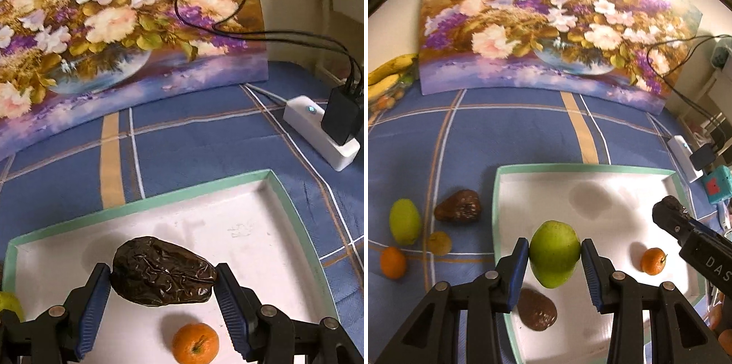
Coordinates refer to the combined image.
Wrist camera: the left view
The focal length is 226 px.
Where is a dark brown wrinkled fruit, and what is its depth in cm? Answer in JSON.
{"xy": [146, 266], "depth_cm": 9.8}
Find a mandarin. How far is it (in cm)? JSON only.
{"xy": [196, 345], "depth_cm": 13.3}
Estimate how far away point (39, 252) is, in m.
0.226
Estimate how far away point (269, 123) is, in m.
0.264
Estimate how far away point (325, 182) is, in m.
0.198
